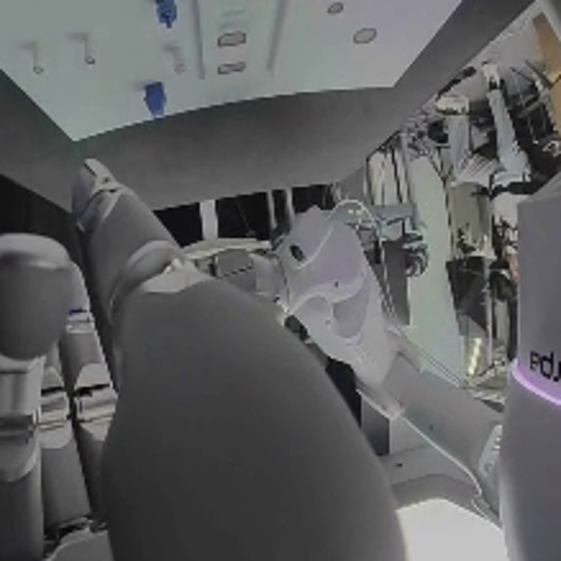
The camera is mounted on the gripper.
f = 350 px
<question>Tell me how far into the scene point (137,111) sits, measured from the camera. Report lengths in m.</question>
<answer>About 0.33 metres.</answer>
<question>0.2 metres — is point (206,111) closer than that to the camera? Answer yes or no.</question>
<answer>no</answer>
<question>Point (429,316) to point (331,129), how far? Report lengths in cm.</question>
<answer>Roughly 271 centimetres.</answer>
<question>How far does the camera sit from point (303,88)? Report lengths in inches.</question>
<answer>About 15 inches from the camera.</answer>
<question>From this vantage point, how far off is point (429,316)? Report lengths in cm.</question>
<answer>That's 292 centimetres.</answer>
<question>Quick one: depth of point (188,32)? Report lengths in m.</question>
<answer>About 0.25 metres.</answer>
